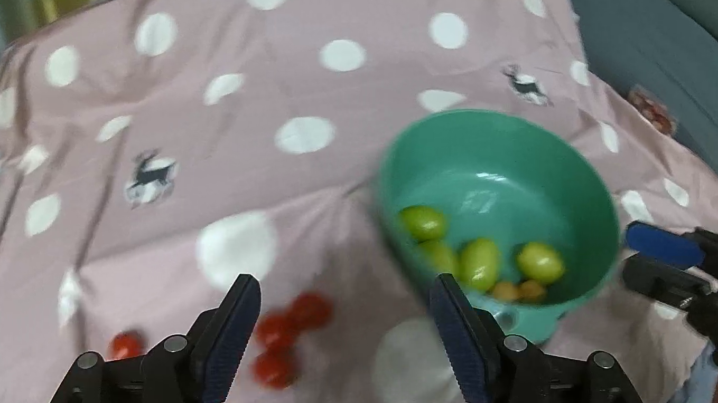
<question>depth from camera for the red tomato at pixel x=310, y=311
(in m) Round it. Leave out the unit.</question>
<answer>0.22</answer>
<question>To pick up the red tomato at pixel x=310, y=311, how wide is it across, in m? Round it. Leave out the unit.</question>
<answer>0.03</answer>
<question>Seen from the camera, which is farther off, the green bowl or the yellow-green tomato at pixel x=539, y=261?</question>
<answer>green bowl</answer>
